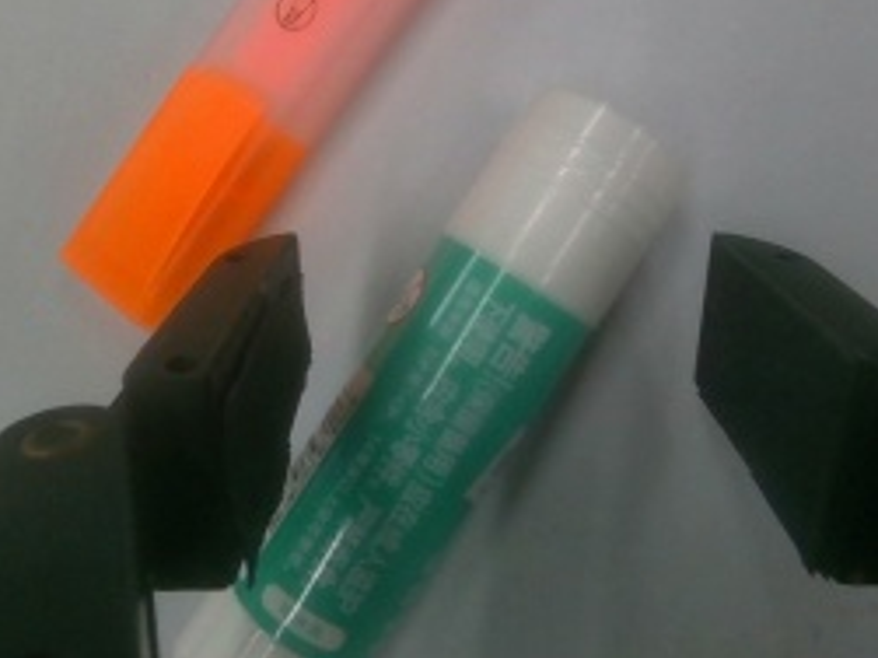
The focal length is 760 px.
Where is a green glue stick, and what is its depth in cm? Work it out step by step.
Position in the image: (568, 208)
Opposite edges: (365, 365), (503, 454)
Apparent size = √((503 - 365)² + (454 - 365)²) = 164 px
Real size ≈ 2.2 cm
Distance = focal length · real size / apparent size = 760 · 2.2 / 164 = 10.2 cm
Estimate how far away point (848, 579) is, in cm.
7.4
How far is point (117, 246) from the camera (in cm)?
12.4
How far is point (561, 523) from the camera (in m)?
0.120
